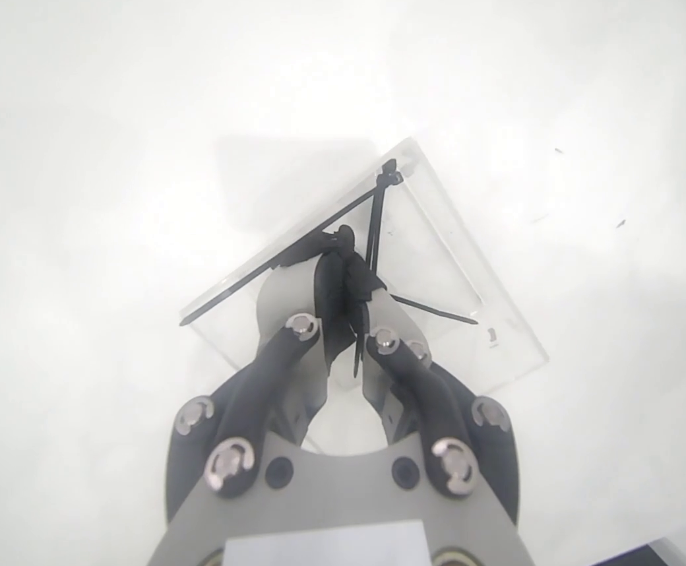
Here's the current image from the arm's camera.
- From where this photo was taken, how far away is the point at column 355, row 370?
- It's roughly 0.154 m from the lens.
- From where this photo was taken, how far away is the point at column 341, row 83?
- It's roughly 0.112 m from the lens.
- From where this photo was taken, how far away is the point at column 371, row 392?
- It's roughly 0.096 m from the lens.
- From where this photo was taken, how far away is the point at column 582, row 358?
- It's roughly 0.157 m from the lens.
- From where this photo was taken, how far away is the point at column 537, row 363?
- It's roughly 0.158 m from the lens.
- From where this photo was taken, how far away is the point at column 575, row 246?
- It's roughly 0.135 m from the lens.
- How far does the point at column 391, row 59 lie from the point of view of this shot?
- Around 0.109 m.
